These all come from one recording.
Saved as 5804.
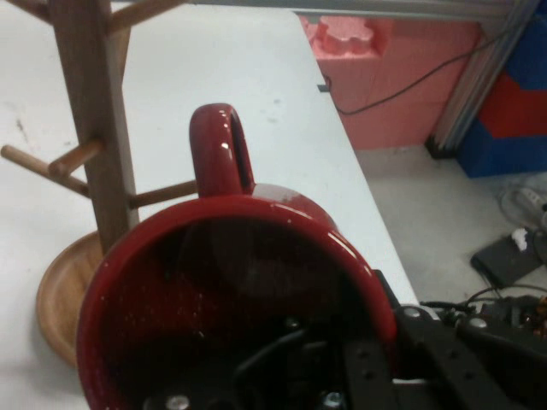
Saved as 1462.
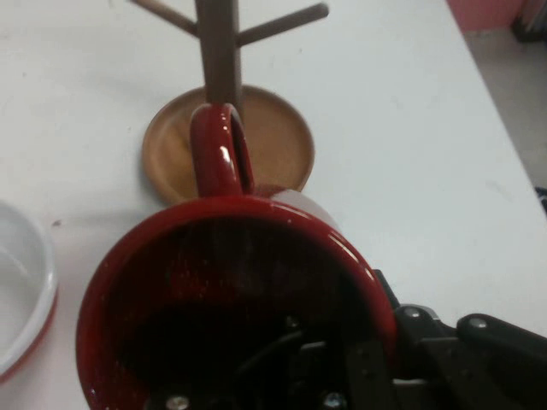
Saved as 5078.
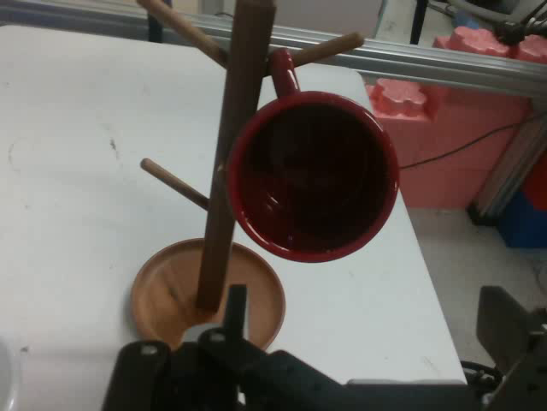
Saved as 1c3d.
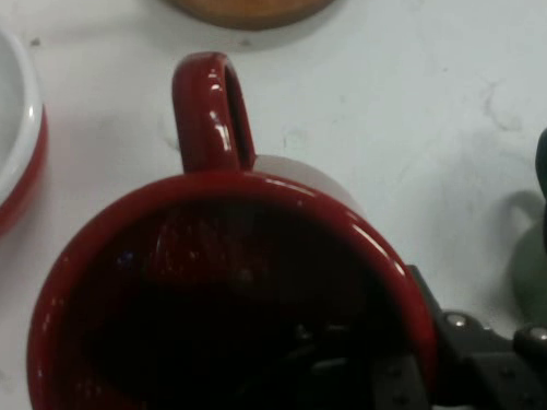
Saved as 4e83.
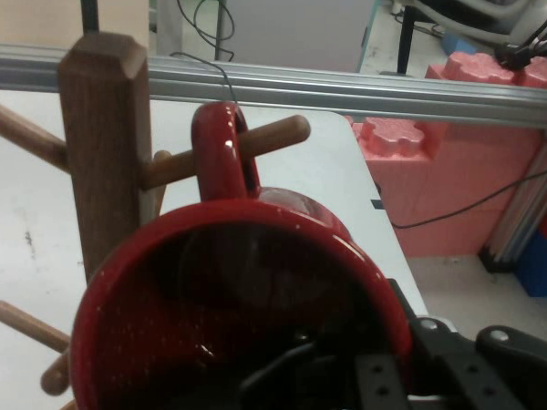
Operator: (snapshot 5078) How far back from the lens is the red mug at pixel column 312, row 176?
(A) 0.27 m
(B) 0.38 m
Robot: (B)
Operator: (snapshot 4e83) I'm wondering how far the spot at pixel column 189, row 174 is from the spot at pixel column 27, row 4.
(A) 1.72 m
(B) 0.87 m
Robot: (B)
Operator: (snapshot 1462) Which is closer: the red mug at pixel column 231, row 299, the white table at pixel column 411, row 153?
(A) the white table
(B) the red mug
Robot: (B)
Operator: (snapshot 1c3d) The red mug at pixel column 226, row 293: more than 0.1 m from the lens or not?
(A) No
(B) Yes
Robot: (B)
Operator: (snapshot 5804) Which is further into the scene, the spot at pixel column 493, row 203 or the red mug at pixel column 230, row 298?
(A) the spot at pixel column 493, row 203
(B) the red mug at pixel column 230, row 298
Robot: (A)
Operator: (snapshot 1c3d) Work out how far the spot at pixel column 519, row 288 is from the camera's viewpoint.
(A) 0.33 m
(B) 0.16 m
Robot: (A)
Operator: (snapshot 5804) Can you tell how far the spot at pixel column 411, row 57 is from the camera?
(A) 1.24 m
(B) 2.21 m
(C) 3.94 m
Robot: (A)
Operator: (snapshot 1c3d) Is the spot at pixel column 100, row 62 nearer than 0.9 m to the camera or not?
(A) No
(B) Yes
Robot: (B)
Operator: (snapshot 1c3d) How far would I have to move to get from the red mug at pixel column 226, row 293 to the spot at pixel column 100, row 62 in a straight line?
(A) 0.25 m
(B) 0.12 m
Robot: (A)
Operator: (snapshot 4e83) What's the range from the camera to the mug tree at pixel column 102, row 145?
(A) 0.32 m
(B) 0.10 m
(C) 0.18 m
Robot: (C)
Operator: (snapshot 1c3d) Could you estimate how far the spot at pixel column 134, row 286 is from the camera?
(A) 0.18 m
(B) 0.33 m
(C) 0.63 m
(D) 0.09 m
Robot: (A)
